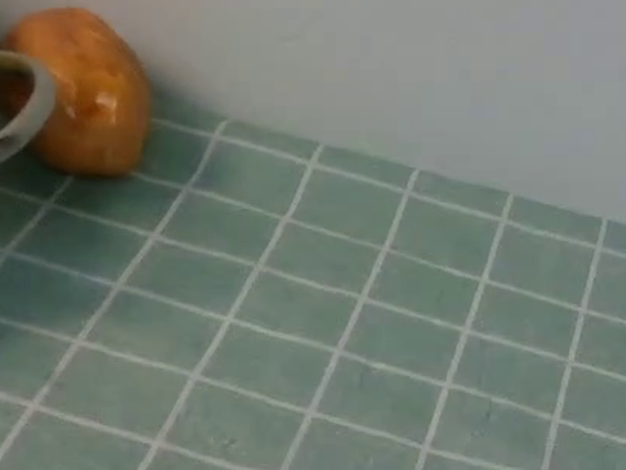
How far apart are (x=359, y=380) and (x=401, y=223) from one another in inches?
4.52

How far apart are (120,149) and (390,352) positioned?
15.3 cm

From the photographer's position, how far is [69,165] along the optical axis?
2.089 feet

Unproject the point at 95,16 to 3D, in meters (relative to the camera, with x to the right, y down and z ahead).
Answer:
(-0.097, -0.099, 0.670)

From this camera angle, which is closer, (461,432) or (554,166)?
(461,432)

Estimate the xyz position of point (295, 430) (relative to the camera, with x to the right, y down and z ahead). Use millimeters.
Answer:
(-7, 75, 538)

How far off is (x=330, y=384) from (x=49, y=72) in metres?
0.164

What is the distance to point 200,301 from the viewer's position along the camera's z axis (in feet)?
1.950

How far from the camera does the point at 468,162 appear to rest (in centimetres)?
68.8

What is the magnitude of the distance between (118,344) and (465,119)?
21.0cm

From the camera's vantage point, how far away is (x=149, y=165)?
67.0 cm

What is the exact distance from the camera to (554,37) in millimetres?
637

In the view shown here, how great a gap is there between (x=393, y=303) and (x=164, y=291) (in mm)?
97

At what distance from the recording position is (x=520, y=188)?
68.7cm

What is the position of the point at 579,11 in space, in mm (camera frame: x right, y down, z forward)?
(119, -100, 627)

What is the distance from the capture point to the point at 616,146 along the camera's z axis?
65.8 cm

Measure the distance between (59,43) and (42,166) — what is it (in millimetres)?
57

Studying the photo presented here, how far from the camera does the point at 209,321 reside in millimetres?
584

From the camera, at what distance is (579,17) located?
24.70 inches

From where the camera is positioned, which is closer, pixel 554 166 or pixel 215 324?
pixel 215 324
